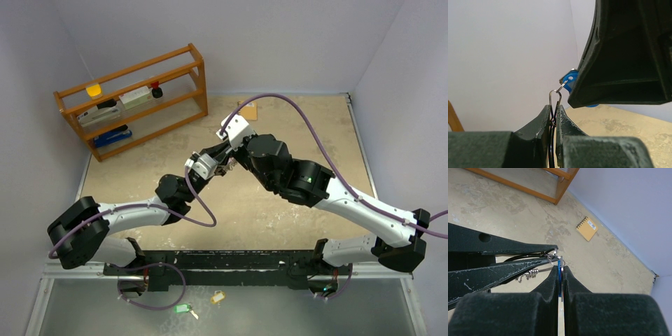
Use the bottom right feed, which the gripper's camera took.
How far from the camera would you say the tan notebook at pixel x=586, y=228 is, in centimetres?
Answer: 63.2 cm
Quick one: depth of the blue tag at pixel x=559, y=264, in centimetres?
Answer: 13.2 cm
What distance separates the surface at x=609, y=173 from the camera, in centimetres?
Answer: 54.9 cm
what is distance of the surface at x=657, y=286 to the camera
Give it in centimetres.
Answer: 73.7 cm
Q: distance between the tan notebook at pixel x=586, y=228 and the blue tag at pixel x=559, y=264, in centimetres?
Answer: 52.8 cm
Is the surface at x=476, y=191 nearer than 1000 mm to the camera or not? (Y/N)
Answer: Y
